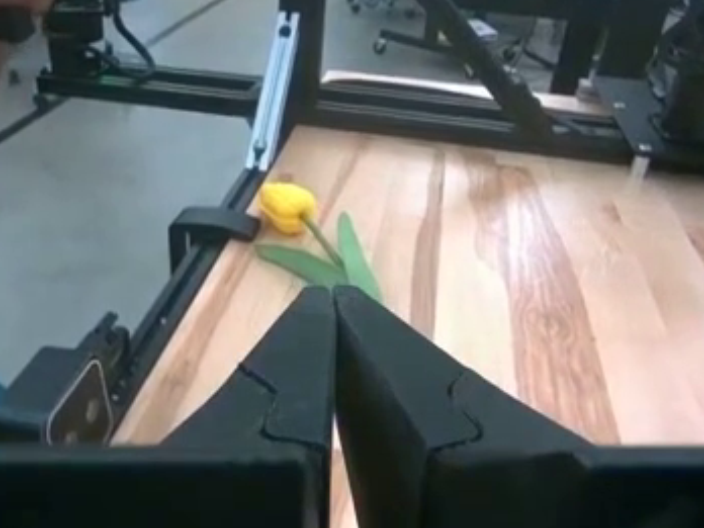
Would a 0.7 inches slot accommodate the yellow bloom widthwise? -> No
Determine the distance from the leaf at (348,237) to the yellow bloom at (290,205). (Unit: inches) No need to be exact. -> 2
